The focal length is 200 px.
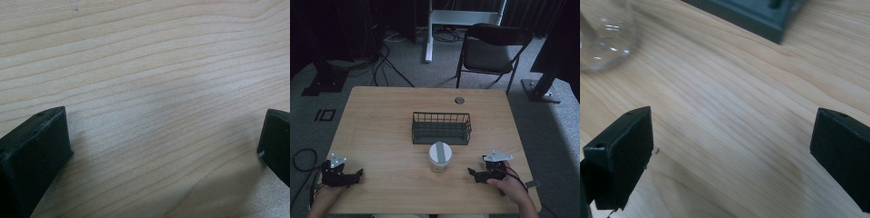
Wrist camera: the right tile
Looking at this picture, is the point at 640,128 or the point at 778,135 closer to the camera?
the point at 640,128

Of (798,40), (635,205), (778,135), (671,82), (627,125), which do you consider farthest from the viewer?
(798,40)

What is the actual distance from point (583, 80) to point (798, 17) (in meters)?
0.194

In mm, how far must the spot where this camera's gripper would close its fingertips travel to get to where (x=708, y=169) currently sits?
29

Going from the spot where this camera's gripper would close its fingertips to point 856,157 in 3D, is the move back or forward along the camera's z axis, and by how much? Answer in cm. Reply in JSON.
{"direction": "back", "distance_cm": 4.1}

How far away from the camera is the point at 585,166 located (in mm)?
59

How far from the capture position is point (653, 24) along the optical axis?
181mm

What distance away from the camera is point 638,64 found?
15.5cm

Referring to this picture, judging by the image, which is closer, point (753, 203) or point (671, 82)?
point (753, 203)

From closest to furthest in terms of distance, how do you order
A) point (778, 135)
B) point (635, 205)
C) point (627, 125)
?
point (627, 125), point (635, 205), point (778, 135)

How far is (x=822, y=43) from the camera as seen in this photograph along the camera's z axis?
16.8 cm

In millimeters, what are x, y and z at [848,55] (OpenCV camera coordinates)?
(97, -42, 160)

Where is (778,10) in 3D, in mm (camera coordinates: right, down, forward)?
(43, -79, 161)

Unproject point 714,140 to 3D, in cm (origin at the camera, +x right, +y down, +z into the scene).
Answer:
(-0.7, 2.0, 12.3)

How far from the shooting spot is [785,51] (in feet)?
0.534

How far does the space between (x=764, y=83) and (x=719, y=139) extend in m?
0.054

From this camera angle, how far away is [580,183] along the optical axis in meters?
0.050

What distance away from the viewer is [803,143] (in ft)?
0.402

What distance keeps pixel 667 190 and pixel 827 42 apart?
16.6cm

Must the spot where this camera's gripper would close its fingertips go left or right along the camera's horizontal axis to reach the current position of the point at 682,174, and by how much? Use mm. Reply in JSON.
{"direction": "left", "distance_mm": 26}

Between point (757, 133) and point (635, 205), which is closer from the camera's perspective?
point (635, 205)

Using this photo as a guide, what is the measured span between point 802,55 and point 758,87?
0.158ft

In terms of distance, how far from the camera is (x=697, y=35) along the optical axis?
0.173m

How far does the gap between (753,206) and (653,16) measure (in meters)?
0.185

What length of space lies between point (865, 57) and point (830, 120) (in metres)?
0.110

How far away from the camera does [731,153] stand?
4.69 inches

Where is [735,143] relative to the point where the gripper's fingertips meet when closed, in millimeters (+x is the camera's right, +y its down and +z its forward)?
(5, 12, 10)
